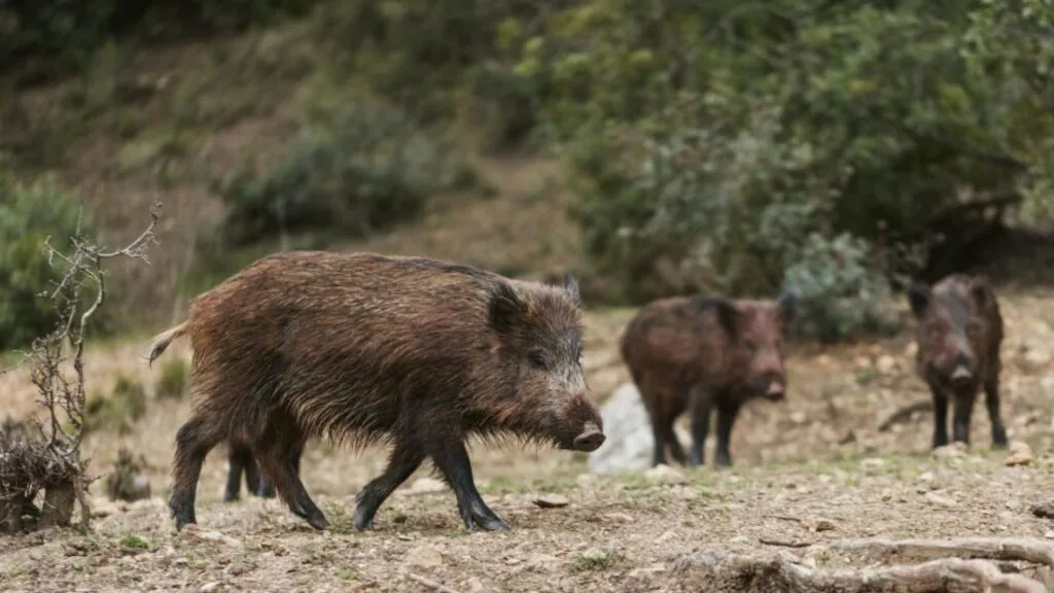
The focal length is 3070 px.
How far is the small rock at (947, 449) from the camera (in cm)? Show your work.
Opposite edges: (932, 450), (967, 450)
True span ≈ 23.6 cm
Span in the image = 967 - 932 = 35 px
Distance = focal length * true span / span in the image = 3070 * 23.6 / 35 = 2070.1 cm
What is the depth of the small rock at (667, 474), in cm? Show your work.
Opposite edges: (644, 473), (685, 476)
True span ≈ 23.9 cm
Span in the image = sqrt((685 - 644)^2 + (476 - 473)^2) = 41 px
Distance = focal length * true span / span in the image = 3070 * 23.9 / 41 = 1789.6 cm
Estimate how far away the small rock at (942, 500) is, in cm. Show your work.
Opposite edges: (924, 494), (956, 505)
True span ≈ 16.2 cm
Span in the image = sqrt((956 - 924)^2 + (505 - 494)^2) = 34 px
Distance = focal length * true span / span in the image = 3070 * 16.2 / 34 = 1462.8 cm
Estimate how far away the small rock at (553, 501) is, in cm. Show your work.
Opposite edges: (531, 501), (569, 501)
True span ≈ 18.8 cm
Span in the image = 569 - 531 = 38 px
Distance = focal length * true span / span in the image = 3070 * 18.8 / 38 = 1518.8 cm
